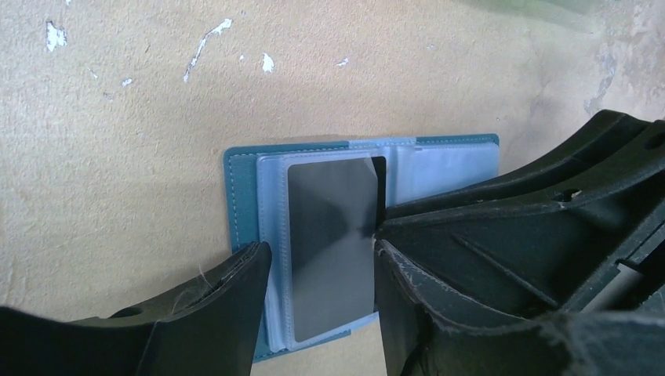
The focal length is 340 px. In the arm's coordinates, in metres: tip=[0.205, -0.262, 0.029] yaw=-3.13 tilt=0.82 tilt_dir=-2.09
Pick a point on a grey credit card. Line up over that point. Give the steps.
Grey credit card: pixel (333, 186)
Spot straight below the gripper: (306, 239)
Offset right in the picture ≈ 0.013 m
Offset up in the picture ≈ 0.025 m
Picture right, in the arm's axes = (cos(yaw), sin(yaw)) = (cos(-3.13), sin(-3.13)) = (-1.000, -0.012)
Picture up, in the arm's axes = (-sin(yaw), cos(yaw)) = (0.012, -1.000)
Move = offset right * picture right + offset up * picture up = 0.013 * (-1.000, -0.012) + 0.025 * (0.012, -1.000) = (-0.013, -0.025) m
New position = tip + move = (0.205, -0.262) + (-0.013, -0.025) = (0.192, -0.287) m
Distance to move = sqrt((-0.013)^2 + (-0.025)^2) = 0.028 m
Lined up to begin with (within 0.02 m)? 0.028 >= 0.02, so no
